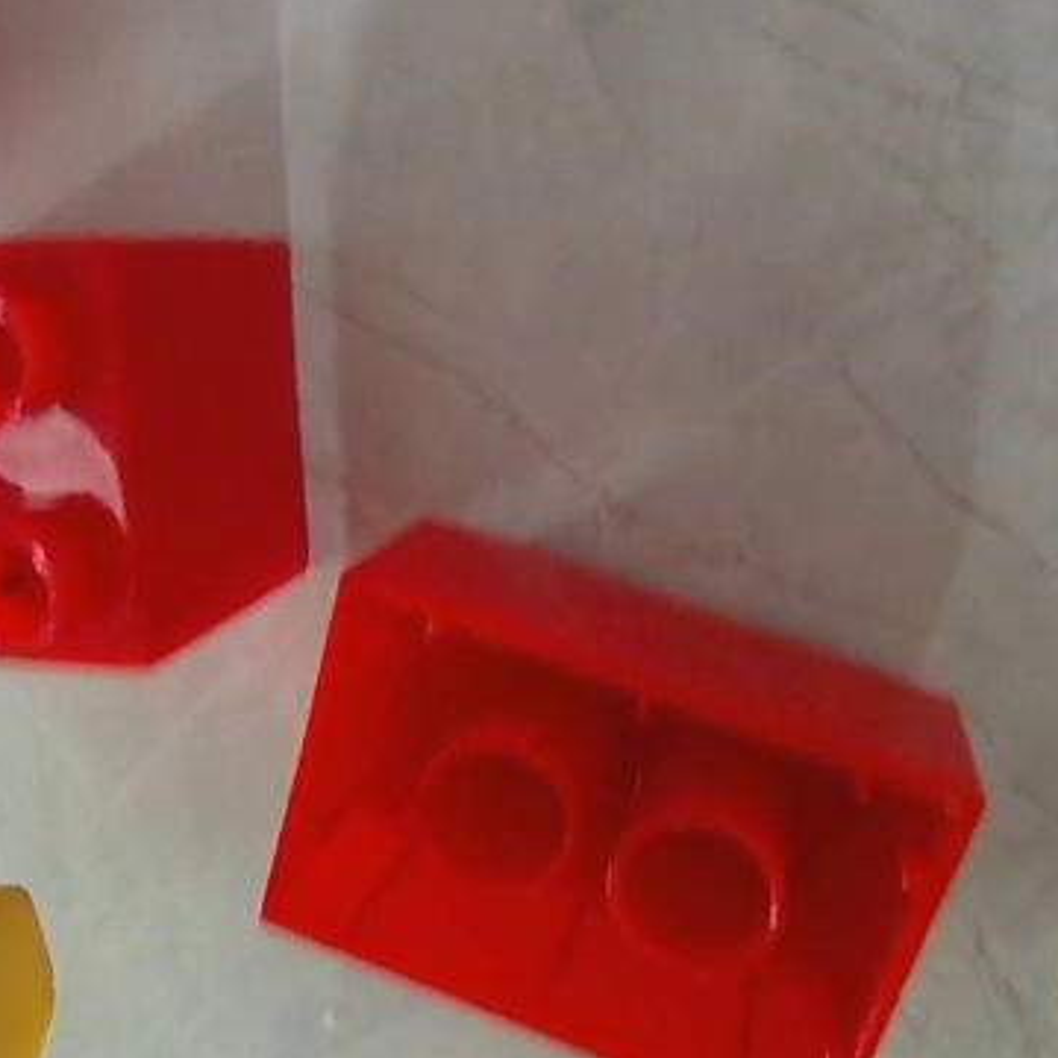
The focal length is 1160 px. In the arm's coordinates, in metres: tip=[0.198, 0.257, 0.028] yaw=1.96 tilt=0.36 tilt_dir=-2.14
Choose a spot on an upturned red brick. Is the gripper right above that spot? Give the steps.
Upturned red brick: at (624, 827)
Where the gripper would land: (554, 942)
Offset right in the image ≈ 0.006 m
Offset up in the image ≈ 0.012 m
Image right, in the arm's axes = (cos(yaw), sin(yaw)) = (cos(1.96), sin(1.96)) = (-0.379, 0.925)
Image up, in the arm's axes = (-sin(yaw), cos(yaw)) = (-0.925, -0.379)
Move = offset right × image right + offset up × image up = 0.006 × (-0.379, 0.925) + 0.012 × (-0.925, -0.379) = (-0.013, 0.001) m
Target = tip + move = (0.198, 0.257) + (-0.013, 0.001) = (0.185, 0.258) m
Length of the move = √((-0.013)² + 0.001²) = 0.013 m
Lined up (within 0.02 m)? 0.013 < 0.02, so yes
